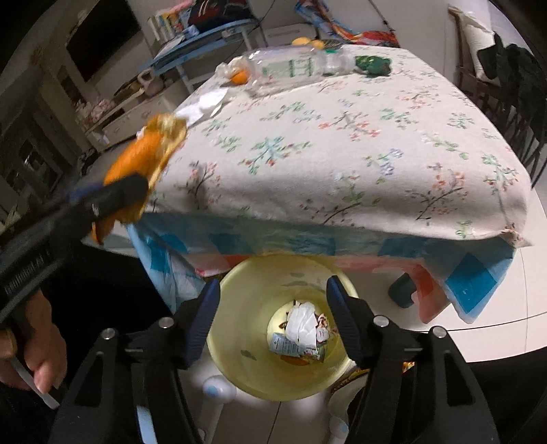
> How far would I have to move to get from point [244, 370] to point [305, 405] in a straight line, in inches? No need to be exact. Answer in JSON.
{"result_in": 10}
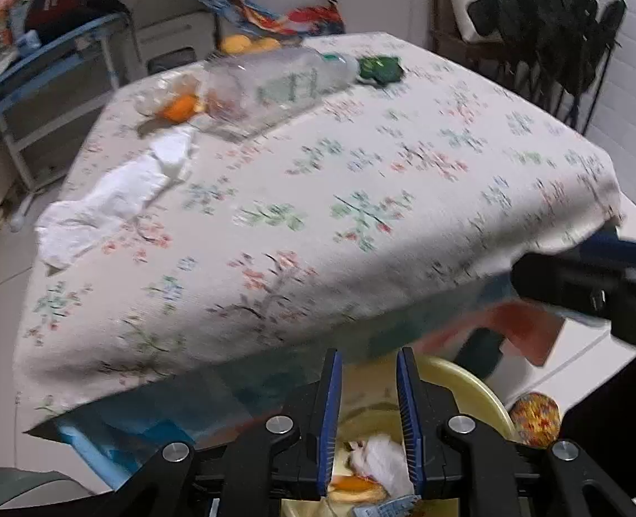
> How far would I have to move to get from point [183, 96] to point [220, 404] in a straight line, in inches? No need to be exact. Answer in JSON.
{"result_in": 12}
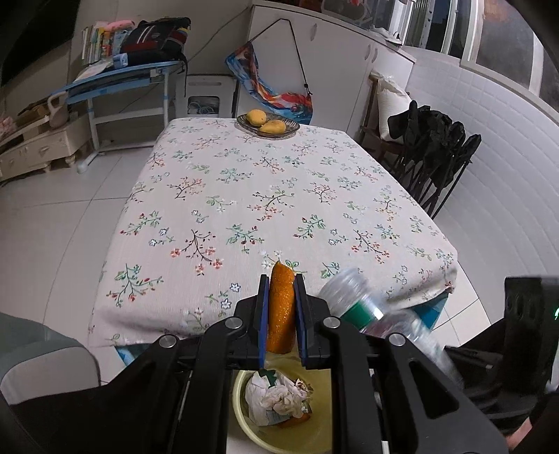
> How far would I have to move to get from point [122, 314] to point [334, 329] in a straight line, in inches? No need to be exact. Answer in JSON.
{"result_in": 7}
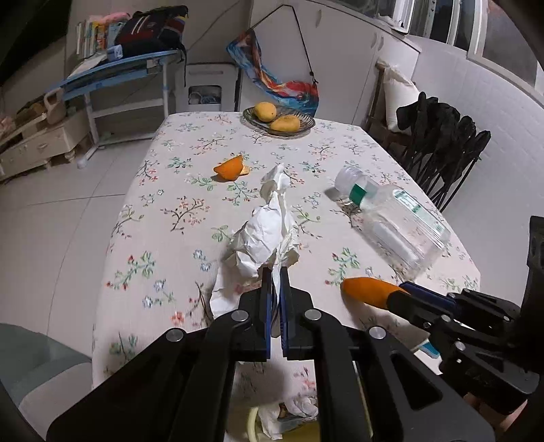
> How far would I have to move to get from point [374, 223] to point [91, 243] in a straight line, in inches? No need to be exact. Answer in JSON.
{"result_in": 36}
